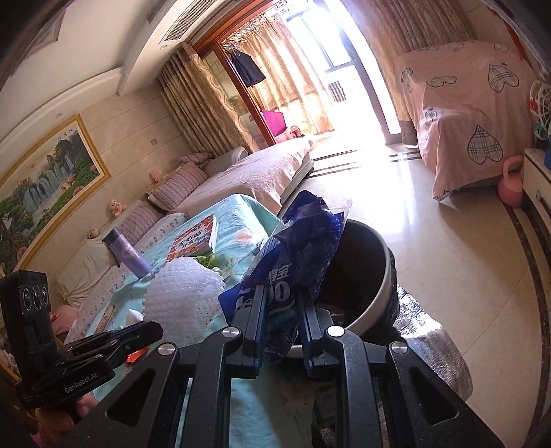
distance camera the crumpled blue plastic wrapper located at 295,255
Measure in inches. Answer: 5 inches from the camera.
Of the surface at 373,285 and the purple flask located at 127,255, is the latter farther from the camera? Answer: yes
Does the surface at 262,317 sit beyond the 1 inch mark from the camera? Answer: yes
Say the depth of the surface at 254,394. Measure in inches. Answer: Close to 7 inches.
